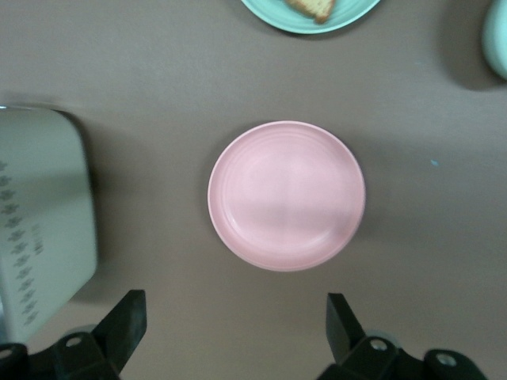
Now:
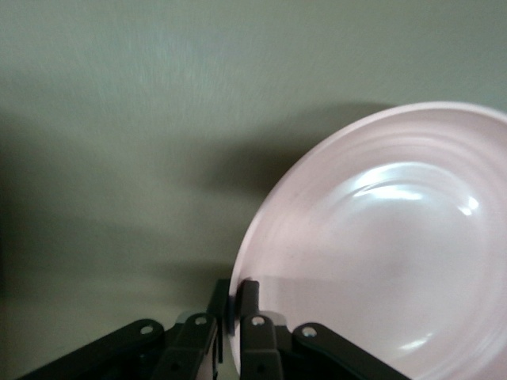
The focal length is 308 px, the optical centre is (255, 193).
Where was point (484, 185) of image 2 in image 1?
[304, 138]
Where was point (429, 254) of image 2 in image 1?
[288, 172]
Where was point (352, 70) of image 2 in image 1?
[241, 94]
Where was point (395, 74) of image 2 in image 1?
[260, 93]
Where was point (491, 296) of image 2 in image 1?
[319, 190]
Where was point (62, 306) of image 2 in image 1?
[128, 209]
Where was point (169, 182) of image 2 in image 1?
[170, 148]
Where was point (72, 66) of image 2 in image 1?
[126, 102]
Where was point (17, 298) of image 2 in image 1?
[109, 206]
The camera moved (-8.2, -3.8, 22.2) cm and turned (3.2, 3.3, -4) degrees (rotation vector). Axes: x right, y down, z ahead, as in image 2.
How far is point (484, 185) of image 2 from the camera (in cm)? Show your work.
Match in image 1: (304, 138)
Lens distortion: small
Corrected for the turn = (304, 138) rotated by (-3.2, -3.3, 4) degrees = (289, 159)
Shift in x = 289 - 484 = -195 px
Pixels from centre = 289 - 255 = 34 px
Depth = (focal length × move right - pixels from centre × move ahead) / shift = (308 × (-8.2) - 34 × 22.2) / (-195) = (-2525.6 - 754.8) / (-195) = -3280.4 / (-195) = 16.8 cm
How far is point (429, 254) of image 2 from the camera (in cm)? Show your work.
Match in image 1: (288, 172)
Lens distortion: small
Corrected for the turn = (288, 172) rotated by (-3.2, -3.3, 4) degrees = (271, 191)
Shift in x = 271 - 429 = -158 px
Pixels from centre = 271 - 255 = 16 px
Depth = (focal length × move right - pixels from centre × move ahead) / shift = (308 × (-8.2) - 16 × 22.2) / (-158) = (-2525.6 - 355.2) / (-158) = -2880.8 / (-158) = 18.2 cm
